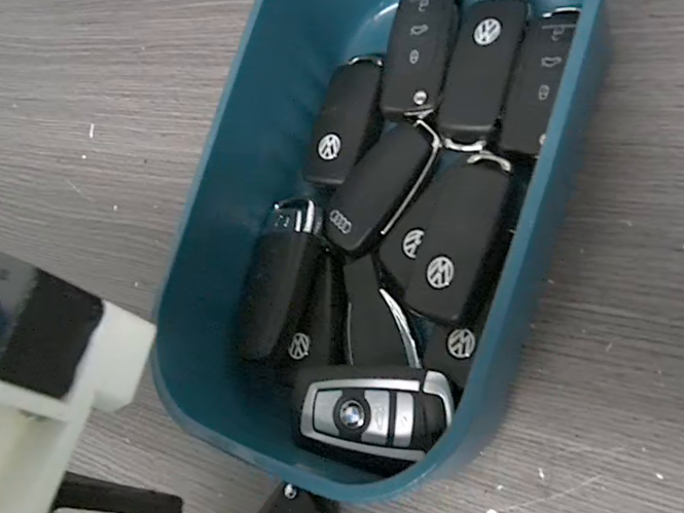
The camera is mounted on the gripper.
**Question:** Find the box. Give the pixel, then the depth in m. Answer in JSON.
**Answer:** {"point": [288, 2], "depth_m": 0.351}

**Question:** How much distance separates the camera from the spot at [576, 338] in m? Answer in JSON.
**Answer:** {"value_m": 0.285}

